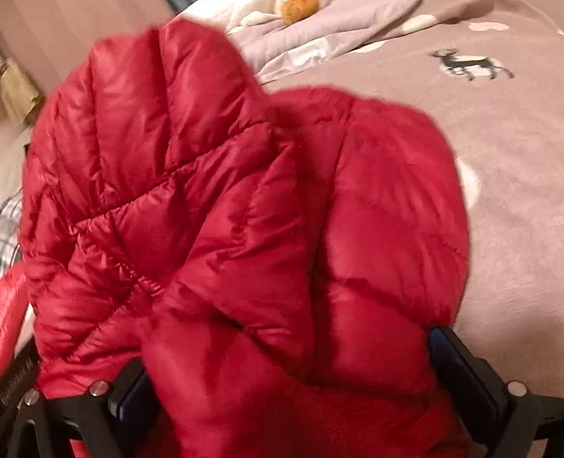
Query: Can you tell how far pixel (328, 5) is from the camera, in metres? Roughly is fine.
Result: 0.53 metres.
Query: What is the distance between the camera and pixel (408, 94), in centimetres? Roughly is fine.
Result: Estimated at 22 centimetres.
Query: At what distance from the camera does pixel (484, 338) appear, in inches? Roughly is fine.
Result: It's roughly 4 inches from the lens.
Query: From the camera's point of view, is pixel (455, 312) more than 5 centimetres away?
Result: yep
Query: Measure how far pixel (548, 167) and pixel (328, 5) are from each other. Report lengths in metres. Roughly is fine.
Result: Looks like 0.66 metres.
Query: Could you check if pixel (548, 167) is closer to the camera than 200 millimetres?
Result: yep
